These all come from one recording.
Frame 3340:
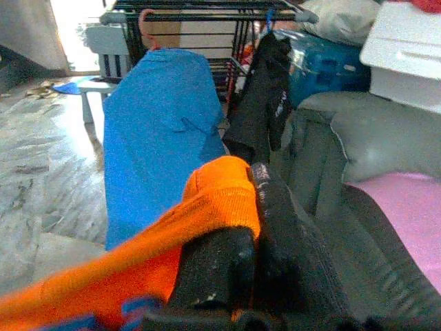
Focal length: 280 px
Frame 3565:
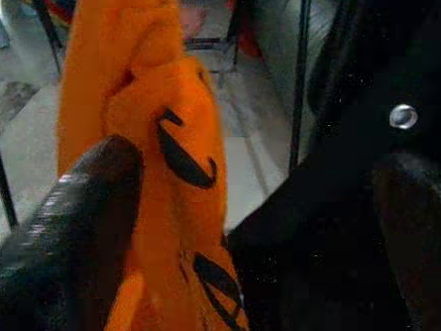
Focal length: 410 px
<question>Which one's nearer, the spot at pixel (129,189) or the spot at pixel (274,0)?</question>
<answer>The spot at pixel (129,189).</answer>
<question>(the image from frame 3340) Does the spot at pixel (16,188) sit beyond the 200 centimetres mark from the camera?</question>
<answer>No.</answer>
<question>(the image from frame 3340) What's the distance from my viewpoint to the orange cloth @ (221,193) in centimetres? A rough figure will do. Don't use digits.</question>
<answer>Seven centimetres.</answer>
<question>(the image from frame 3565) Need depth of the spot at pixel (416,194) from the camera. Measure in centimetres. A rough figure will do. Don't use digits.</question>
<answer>Eight centimetres.</answer>
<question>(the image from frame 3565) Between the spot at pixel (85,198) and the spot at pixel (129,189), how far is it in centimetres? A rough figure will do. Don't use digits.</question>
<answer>Two centimetres.</answer>
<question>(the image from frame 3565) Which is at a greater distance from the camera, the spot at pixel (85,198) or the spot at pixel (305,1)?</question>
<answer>The spot at pixel (305,1).</answer>
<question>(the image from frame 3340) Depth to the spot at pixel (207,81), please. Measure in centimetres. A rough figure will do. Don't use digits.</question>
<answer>Eighty-six centimetres.</answer>
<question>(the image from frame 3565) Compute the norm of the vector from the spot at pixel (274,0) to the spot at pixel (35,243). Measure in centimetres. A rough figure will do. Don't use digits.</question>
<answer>Ninety-nine centimetres.</answer>
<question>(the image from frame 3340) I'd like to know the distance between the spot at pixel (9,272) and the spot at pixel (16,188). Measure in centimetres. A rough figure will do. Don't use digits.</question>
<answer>Fifty-three centimetres.</answer>
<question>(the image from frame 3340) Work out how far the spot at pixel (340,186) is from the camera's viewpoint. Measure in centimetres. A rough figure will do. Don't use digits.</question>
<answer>Eighty-six centimetres.</answer>
